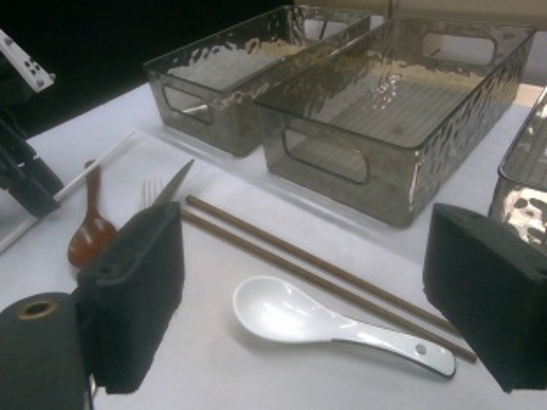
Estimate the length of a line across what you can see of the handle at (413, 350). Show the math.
Actual span ≈ 6.1 cm
Endpoints: (348, 329), (454, 364)
Span in pixels = √((454 - 348)² + (364 - 329)²) = 112 px
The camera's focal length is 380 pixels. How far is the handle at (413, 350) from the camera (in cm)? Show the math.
Depth = focal length · actual span / span in pixels = 380 · 6.1 / 112 = 20.7 cm
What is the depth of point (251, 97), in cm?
37.7
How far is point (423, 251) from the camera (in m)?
0.280
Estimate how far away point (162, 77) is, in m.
0.419
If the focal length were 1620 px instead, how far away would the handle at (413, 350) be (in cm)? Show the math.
Depth = focal length · actual span / span in pixels = 1620 · 6.1 / 112 = 88.2 cm
